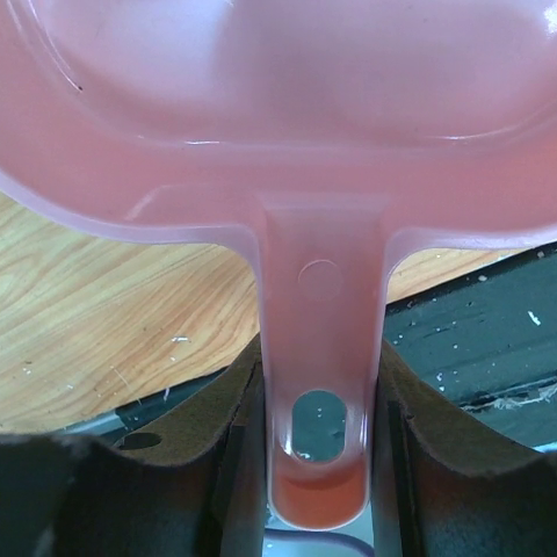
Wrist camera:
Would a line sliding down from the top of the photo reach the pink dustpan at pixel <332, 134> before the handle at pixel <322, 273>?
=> yes
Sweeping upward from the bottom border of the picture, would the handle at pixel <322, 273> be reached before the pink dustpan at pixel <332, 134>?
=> yes
